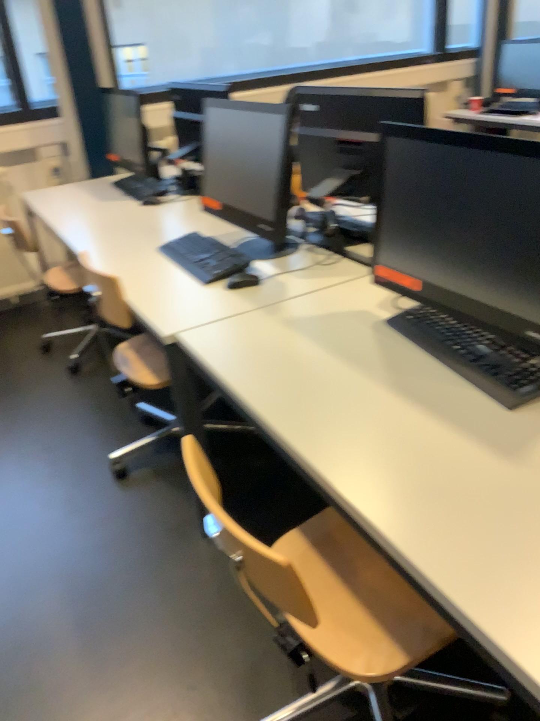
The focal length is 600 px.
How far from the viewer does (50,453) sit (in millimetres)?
2383

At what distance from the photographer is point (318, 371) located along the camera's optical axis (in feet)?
4.41

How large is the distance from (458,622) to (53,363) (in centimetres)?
265

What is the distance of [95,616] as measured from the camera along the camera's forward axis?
1.69 metres

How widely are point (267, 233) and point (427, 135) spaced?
78cm

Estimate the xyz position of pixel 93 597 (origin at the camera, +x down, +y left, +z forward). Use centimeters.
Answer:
(71, 51, 175)

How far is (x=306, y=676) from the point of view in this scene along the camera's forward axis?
148cm

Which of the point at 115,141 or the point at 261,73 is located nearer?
the point at 115,141

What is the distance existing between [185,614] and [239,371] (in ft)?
2.48

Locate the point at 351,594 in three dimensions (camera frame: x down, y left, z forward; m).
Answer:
(0.48, -0.16, 1.19)

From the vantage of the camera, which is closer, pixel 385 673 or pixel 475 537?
pixel 475 537

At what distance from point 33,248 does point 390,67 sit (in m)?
2.91

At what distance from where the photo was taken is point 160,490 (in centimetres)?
215

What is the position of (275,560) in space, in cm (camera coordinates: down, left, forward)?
(30, -1, 86)

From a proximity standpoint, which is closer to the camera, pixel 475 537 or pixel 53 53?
pixel 475 537

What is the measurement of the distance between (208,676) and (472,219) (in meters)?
1.25

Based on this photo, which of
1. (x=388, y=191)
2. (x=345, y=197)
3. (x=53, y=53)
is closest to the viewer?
(x=388, y=191)

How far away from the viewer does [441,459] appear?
3.45ft

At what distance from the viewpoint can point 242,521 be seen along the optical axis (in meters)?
1.83

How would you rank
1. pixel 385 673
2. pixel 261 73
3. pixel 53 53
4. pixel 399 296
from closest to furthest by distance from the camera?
pixel 385 673 < pixel 399 296 < pixel 53 53 < pixel 261 73

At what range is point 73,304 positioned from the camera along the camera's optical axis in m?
3.79

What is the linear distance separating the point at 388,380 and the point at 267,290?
1.98 feet

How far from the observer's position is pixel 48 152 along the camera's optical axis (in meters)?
3.56
